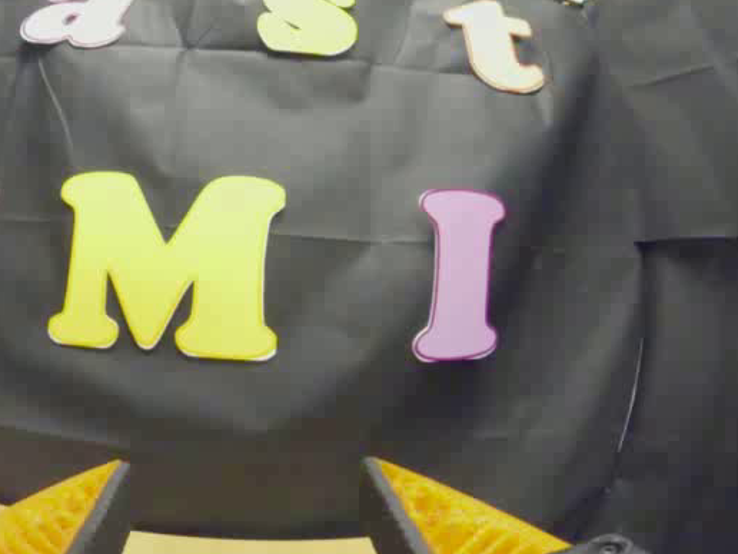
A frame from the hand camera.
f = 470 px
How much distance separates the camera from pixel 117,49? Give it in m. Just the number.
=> 0.672
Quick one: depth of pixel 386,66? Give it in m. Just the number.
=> 0.837
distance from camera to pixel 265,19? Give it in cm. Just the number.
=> 78.1
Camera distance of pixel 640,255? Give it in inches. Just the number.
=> 36.1
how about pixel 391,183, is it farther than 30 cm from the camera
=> Yes
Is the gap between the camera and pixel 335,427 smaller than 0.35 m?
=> No
